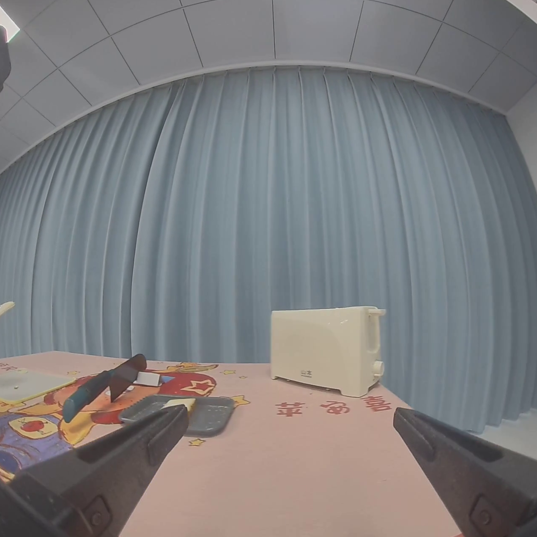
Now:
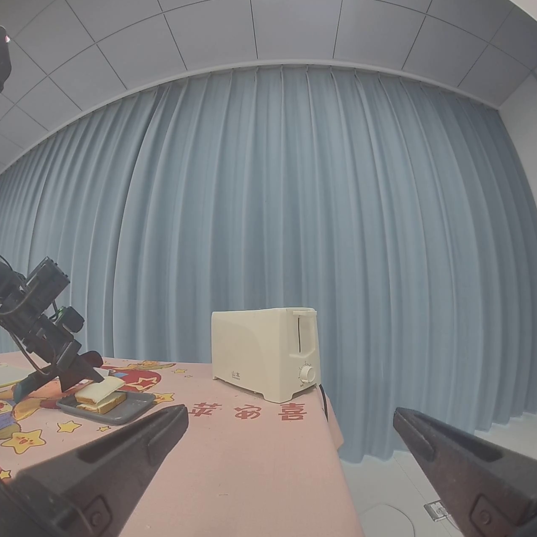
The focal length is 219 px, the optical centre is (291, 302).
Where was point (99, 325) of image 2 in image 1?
[115, 327]
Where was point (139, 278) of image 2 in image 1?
[158, 277]
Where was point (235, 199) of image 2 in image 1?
[258, 199]
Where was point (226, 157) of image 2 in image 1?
[248, 157]
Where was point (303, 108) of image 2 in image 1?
[323, 110]
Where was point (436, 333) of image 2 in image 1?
[453, 332]
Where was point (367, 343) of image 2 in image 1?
[389, 341]
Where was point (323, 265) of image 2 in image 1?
[348, 266]
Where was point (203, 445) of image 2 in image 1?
[321, 443]
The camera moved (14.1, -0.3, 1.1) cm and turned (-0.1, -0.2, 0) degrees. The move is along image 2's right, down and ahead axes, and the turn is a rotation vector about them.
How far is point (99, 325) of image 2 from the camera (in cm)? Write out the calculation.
In image 1: (115, 327)
Lens distortion: too large to triangulate
Estimated depth ≈ 112.6 cm
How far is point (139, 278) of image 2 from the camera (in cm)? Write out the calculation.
In image 1: (158, 277)
Lens distortion: too large to triangulate
Estimated depth ≈ 116.9 cm
